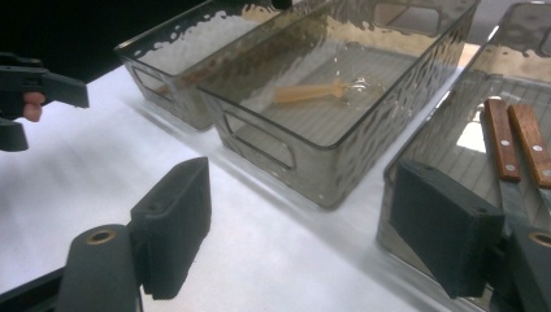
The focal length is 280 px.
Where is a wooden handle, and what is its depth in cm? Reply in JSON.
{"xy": [521, 113], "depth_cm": 25.2}
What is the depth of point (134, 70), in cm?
35.7
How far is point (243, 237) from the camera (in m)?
0.232
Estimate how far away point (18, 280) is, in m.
0.239
